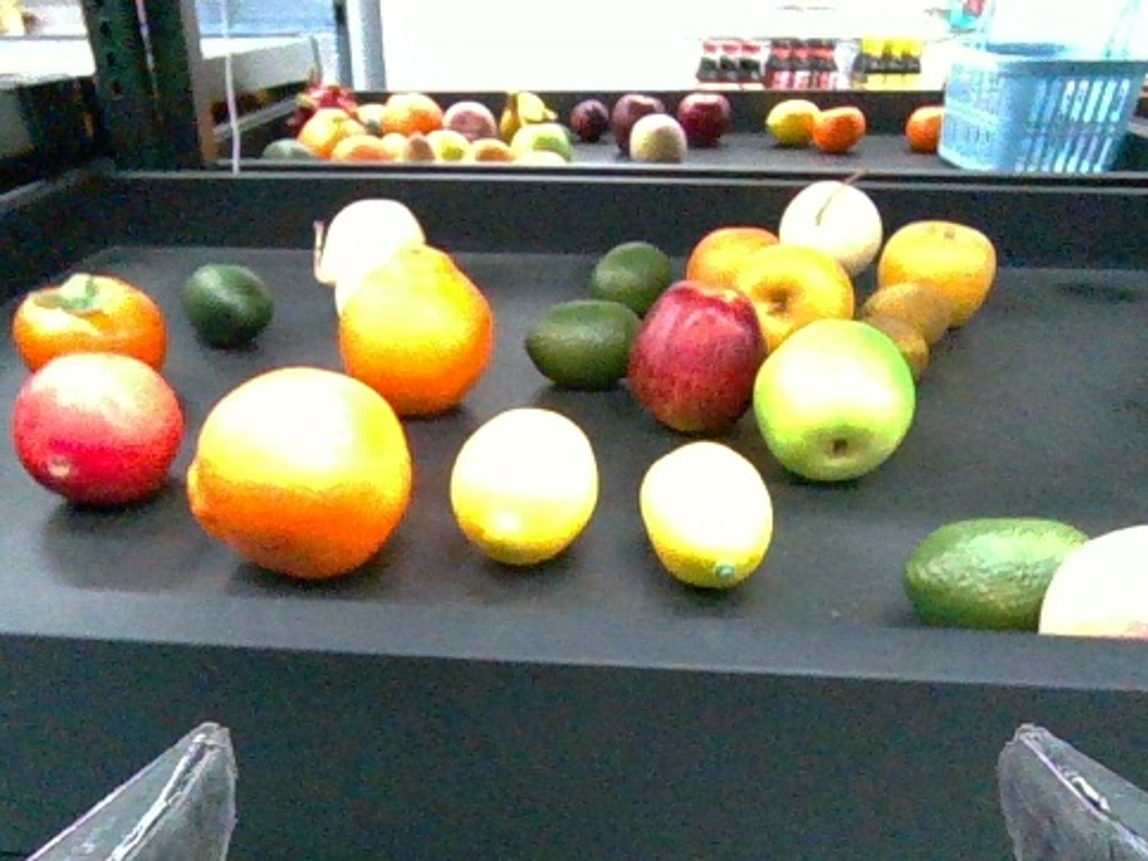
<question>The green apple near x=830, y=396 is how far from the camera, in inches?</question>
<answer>19.5</answer>
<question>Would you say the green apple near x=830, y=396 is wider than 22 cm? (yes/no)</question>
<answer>no</answer>
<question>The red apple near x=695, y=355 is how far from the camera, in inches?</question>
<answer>21.3</answer>
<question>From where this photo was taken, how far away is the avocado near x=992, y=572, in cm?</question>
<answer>37.2</answer>
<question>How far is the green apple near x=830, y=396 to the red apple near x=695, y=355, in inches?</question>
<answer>3.3</answer>
